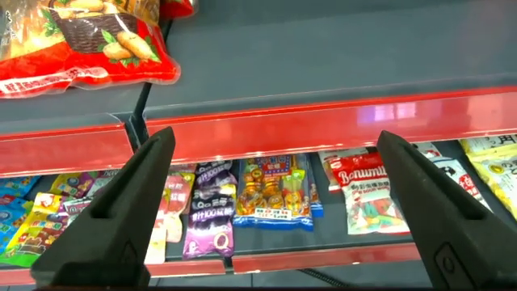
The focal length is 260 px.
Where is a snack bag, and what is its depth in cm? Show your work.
Pixel: (273, 201)
Endpoints: (239, 190), (308, 193)
Size in the image = √((308 - 239)² + (193 - 190)²) = 69 px
Real size ≈ 14.6 cm
Distance from the camera = focal length × real size / size in the image = 260 × 14.6 / 69 = 55.0 cm
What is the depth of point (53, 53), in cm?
22.2
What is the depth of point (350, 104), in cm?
20.2
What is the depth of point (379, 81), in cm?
20.4
